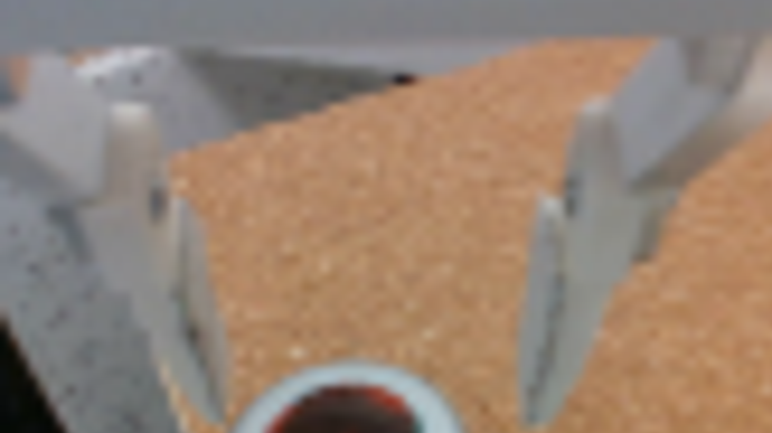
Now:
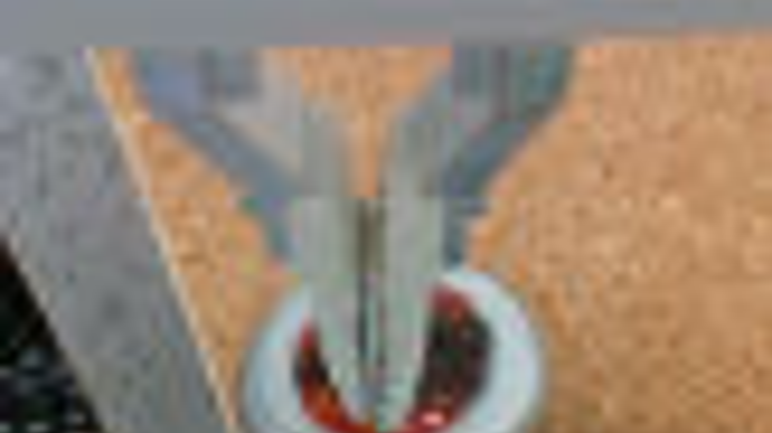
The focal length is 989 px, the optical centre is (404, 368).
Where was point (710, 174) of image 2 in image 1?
[626, 289]
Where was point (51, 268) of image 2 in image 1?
[74, 388]
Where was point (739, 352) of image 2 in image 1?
out of view
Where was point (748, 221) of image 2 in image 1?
[657, 328]
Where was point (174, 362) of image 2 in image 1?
out of view
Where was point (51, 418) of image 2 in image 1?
out of view
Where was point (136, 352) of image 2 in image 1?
out of view
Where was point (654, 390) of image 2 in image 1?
out of view
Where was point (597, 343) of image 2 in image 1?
out of view
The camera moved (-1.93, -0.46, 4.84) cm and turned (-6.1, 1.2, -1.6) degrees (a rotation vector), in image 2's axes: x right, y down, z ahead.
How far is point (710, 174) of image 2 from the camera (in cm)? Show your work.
Match in image 1: (626, 289)
Lens distortion: small
Without the rotation = (626, 289) rotated by (6.1, -1.2, 1.6) degrees = (611, 188)
Disparity in x = 611 - 710 = -99 px
Pixels from centre = 611 - 404 = 207 px
Depth = (focal length · move right - pixels from centre · move ahead) / disparity = (989 · (-1.93) - 207 · 4.84) / (-99) = (-1908.77 - 1001.88) / (-99) = -2910.65 / (-99) = 29.4 cm
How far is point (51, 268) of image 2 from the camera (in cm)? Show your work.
Match in image 1: (74, 388)
Lens distortion: small
Without the rotation = (74, 388) rotated by (6.1, -1.2, 1.6) degrees = (50, 273)
Disparity in y = 273 - 268 = 5 px, too small to triangulate
Estimated depth ≈ 120.2 cm
